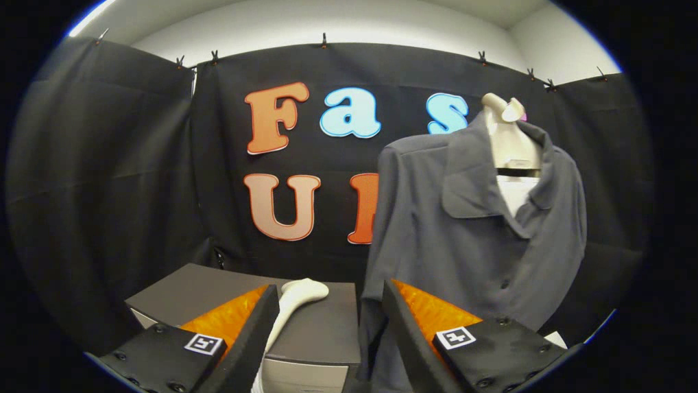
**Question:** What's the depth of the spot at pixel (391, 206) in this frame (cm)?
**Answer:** 31.8

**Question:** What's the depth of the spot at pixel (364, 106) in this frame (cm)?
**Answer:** 86.7

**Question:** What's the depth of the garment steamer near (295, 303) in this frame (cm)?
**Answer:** 40.8

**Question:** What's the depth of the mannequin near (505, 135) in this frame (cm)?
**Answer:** 27.2

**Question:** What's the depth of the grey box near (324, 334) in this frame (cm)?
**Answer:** 35.4

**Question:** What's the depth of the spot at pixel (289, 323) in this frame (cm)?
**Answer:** 37.8

